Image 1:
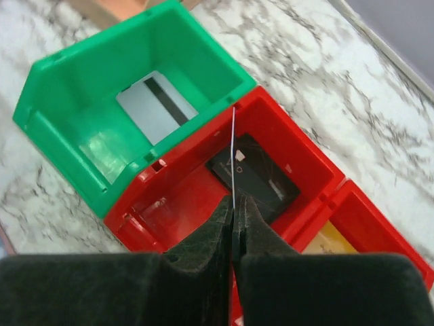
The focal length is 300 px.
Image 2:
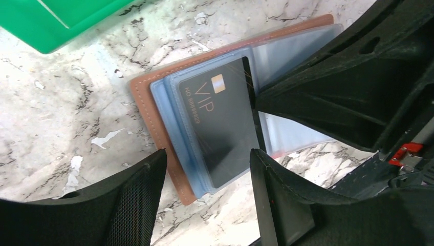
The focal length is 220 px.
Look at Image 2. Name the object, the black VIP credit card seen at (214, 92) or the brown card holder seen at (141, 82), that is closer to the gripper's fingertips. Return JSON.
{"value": "black VIP credit card"}
